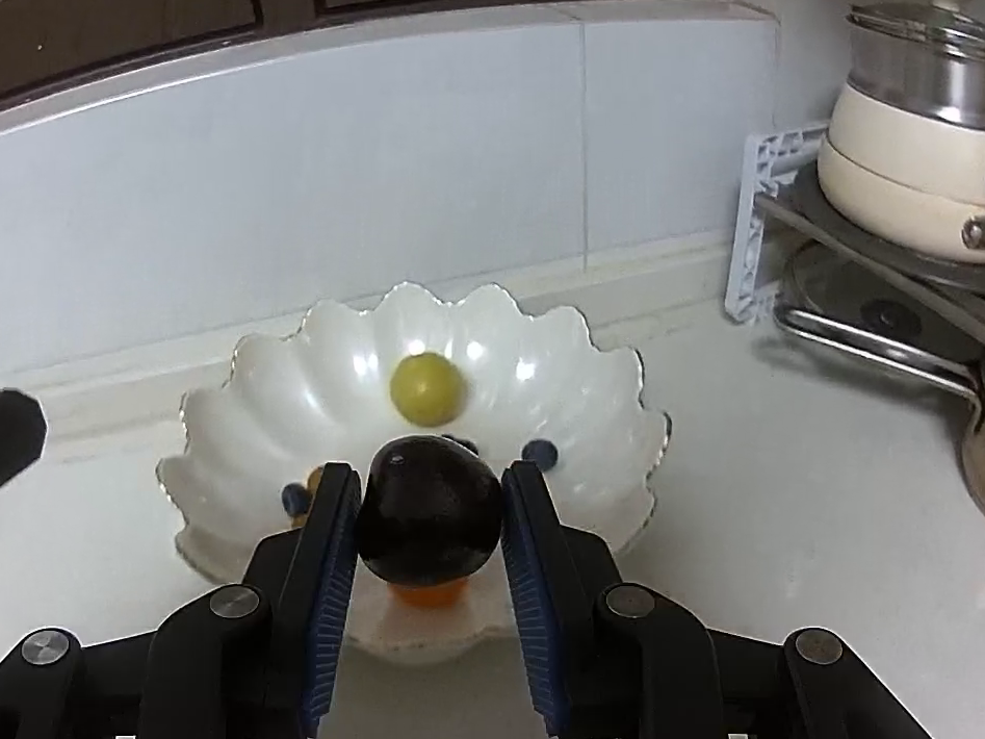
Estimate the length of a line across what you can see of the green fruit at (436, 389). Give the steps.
Actual size ≈ 5.1 cm
Edges: (390, 389), (467, 389)
Apparent size = 467 - 390 = 77 px
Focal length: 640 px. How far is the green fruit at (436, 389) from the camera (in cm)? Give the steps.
Depth = focal length · actual size / apparent size = 640 · 5.1 / 77 = 42.4 cm
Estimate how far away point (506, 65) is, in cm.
41.5
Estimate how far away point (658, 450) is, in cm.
31.1
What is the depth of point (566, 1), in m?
0.46
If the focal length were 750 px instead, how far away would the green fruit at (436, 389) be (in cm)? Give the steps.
Depth = focal length · actual size / apparent size = 750 · 5.1 / 77 = 49.7 cm
